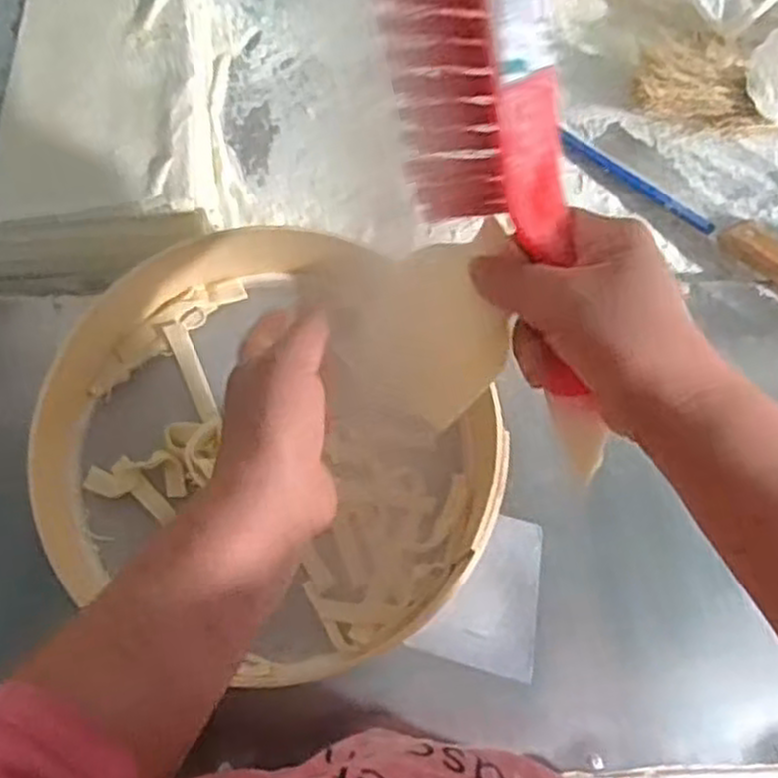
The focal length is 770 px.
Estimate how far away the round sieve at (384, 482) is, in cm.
50.4
